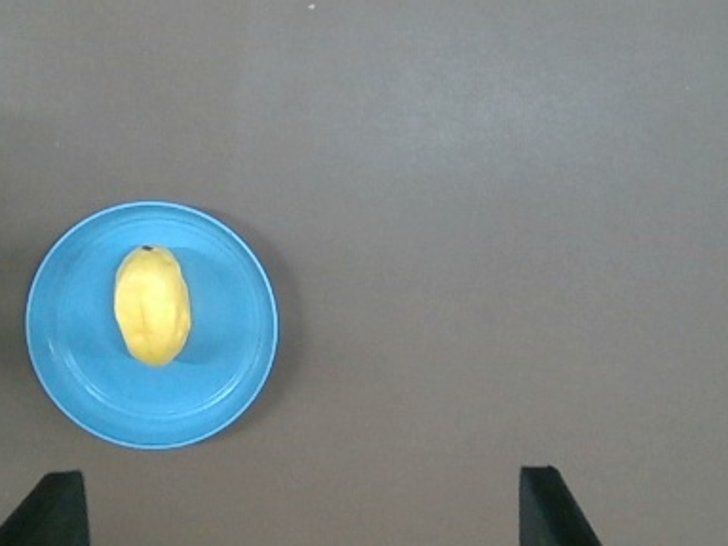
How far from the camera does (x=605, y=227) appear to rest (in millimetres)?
609

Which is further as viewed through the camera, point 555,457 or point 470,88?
point 555,457

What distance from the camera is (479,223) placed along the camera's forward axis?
0.604 metres

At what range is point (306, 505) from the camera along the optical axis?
63.3 cm

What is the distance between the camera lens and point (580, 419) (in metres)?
0.632

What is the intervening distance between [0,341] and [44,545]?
0.528 meters

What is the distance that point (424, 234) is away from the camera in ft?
1.980

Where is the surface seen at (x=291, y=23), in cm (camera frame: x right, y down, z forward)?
(-5.8, -19.9, 57.4)

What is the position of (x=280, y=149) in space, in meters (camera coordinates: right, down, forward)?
(-0.068, -0.100, 0.588)

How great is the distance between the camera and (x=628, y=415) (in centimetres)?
63.4

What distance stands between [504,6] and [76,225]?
14.96 inches

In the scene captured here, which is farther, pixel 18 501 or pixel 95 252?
pixel 18 501

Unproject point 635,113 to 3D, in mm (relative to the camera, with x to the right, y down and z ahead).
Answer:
(223, -131, 596)

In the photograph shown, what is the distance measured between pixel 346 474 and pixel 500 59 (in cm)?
36.5

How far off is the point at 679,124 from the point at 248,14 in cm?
36.3

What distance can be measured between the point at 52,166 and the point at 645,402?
0.528 metres

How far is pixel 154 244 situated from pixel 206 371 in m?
0.112

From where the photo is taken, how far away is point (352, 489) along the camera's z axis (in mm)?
632

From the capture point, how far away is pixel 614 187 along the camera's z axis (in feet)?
1.984

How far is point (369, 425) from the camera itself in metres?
0.625

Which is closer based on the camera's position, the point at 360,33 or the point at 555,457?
the point at 360,33
